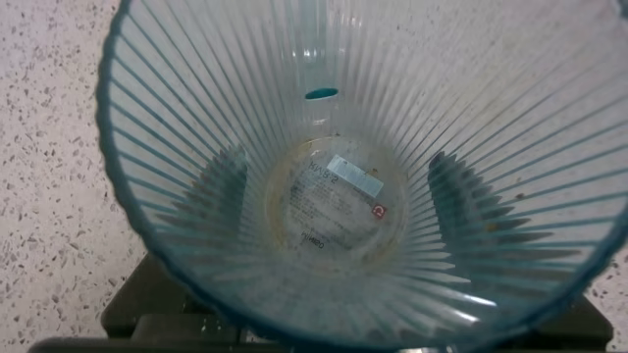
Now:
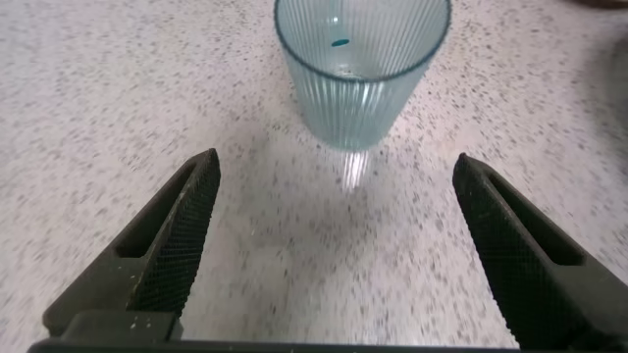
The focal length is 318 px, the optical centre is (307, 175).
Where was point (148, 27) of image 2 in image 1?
[43, 66]
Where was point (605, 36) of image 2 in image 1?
out of view
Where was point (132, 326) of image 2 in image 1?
on the gripper
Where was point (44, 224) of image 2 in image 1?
out of view
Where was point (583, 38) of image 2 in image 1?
out of view
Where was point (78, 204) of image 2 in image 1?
out of view
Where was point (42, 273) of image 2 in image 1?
out of view
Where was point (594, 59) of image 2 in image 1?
out of view
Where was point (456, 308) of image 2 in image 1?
out of view
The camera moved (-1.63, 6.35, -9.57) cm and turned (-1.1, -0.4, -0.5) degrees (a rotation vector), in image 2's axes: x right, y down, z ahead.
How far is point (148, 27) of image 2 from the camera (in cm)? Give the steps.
In image 1: (43, 66)
Lens distortion: small
Corrected for the turn = (43, 66) rotated by (1.1, 0.4, 0.5) degrees = (46, 57)
Parallax in x = 46 - 148 = -102 px
Pixels from centre = 46 - 307 = -261 px
Depth = (focal length * move right - pixels from centre * move ahead) / parallax = (318 * (-1.63) - (-261) * (-9.57)) / (-102) = (-518.34 - 2497.77) / (-102) = -3016.11 / (-102) = 29.6 cm
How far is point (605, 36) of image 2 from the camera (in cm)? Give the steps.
In image 1: out of view, so can't triangulate
Estimated depth ~ 25.7 cm
